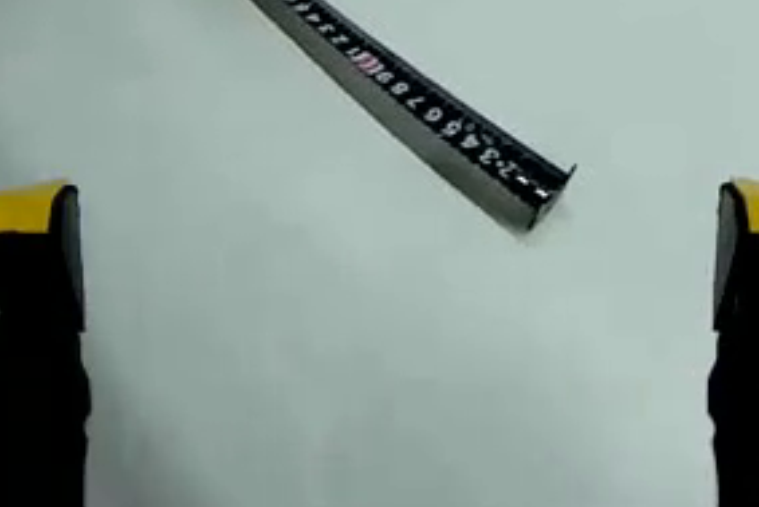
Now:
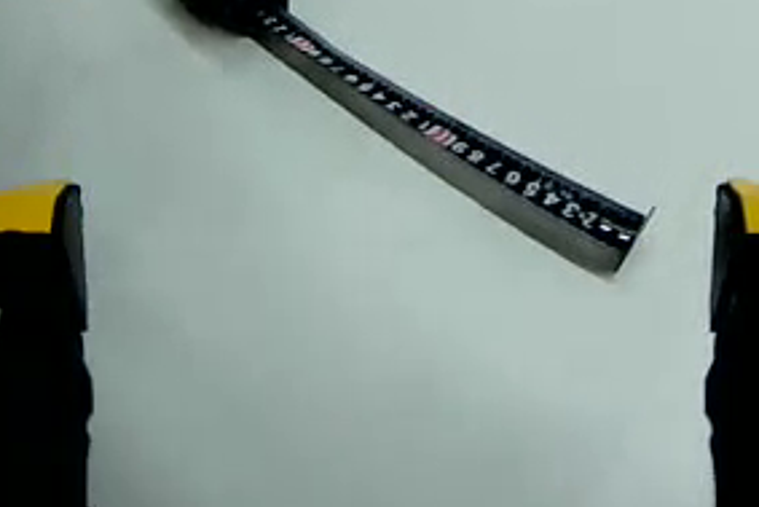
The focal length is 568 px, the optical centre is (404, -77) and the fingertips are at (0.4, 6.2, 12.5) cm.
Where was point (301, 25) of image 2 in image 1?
out of view
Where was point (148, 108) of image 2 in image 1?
[94, 17]
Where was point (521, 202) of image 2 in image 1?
[440, 143]
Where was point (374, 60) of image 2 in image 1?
out of view
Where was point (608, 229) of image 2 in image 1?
[526, 182]
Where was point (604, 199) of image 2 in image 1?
[526, 150]
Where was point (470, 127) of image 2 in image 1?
[400, 58]
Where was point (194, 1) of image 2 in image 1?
out of view
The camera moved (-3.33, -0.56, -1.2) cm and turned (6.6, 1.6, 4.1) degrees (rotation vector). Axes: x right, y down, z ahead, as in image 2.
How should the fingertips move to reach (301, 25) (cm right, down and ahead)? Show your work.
Match in image 1: out of view, so can't triangulate
Depth by eye ≈ 32.2 cm
Right of the camera ≈ -6.0 cm
Down from the camera ≈ 5.9 cm
From the fingertips = (right, down, depth) - fingertips = (-6.0, 5.9, 32.2) - (0.4, 6.2, 12.5) = (-6.4, -0.3, 19.7) cm
Between the fingers? no
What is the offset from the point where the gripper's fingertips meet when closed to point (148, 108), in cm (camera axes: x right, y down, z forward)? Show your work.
Match in image 1: (94, 17)
Lens distortion: too large to triangulate
Depth by eye ≈ 27.4 cm
Right of the camera ≈ -13.9 cm
Down from the camera ≈ 10.0 cm
From the fingertips = (right, down, depth) - fingertips = (-13.9, 10.0, 27.4) - (0.4, 6.2, 12.5) = (-14.3, 3.8, 14.9) cm
Between the fingers? no
